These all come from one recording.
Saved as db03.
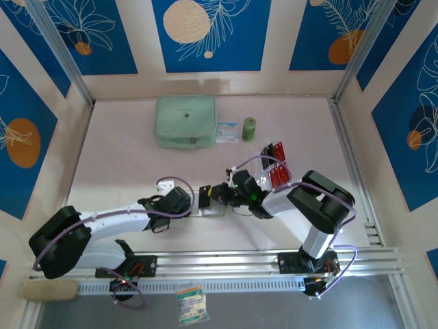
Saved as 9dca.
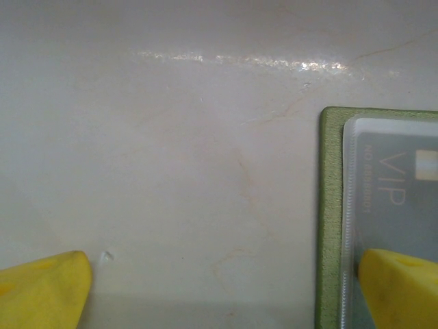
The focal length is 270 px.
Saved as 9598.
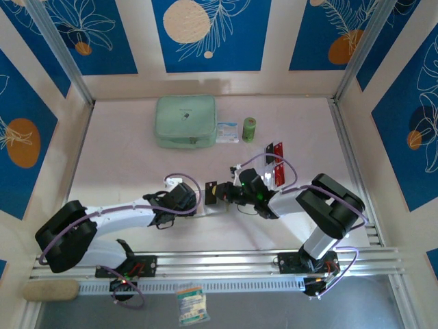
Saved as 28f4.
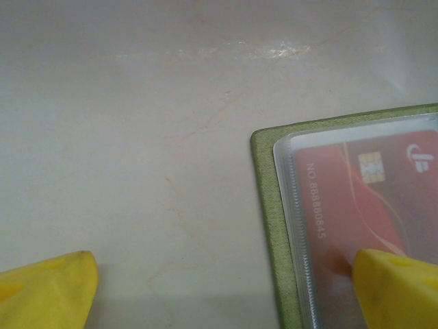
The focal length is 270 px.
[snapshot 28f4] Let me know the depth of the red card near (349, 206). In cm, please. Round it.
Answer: I'd say 10 centimetres.
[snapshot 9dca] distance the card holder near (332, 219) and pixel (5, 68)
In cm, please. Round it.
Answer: About 14 centimetres.
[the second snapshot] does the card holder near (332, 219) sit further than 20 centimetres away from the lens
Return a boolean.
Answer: false
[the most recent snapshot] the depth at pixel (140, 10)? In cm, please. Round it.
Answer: Around 11 centimetres.
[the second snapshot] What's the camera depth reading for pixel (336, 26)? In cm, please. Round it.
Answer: It's about 11 centimetres away.
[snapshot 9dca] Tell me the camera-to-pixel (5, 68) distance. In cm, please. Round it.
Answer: It's 11 centimetres away.
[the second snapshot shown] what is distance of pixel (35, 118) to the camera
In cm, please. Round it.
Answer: 10 centimetres.
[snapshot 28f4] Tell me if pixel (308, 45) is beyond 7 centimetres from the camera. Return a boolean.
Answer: true
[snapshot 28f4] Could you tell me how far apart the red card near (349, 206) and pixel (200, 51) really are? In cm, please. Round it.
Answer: It's about 8 centimetres.
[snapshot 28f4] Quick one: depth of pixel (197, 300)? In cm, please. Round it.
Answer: About 10 centimetres.
